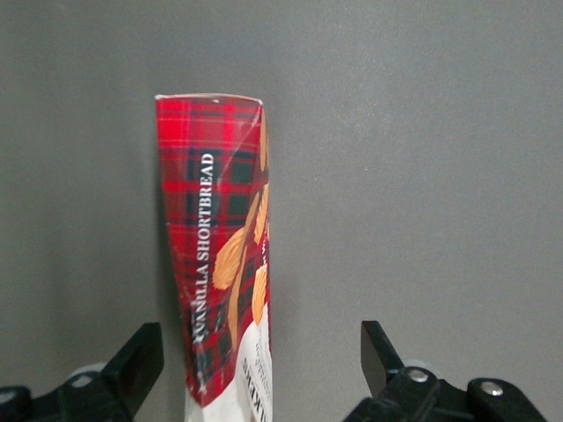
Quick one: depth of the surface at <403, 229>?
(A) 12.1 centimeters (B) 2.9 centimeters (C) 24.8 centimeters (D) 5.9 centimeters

(C) 24.8 centimeters

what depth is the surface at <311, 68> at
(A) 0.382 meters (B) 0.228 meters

(B) 0.228 meters

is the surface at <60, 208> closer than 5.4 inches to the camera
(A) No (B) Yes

(A) No

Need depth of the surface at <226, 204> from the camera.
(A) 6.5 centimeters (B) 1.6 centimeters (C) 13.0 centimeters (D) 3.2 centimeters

(C) 13.0 centimeters

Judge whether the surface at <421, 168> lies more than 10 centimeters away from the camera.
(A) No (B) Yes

(B) Yes

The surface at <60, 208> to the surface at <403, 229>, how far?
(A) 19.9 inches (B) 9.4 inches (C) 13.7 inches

(B) 9.4 inches

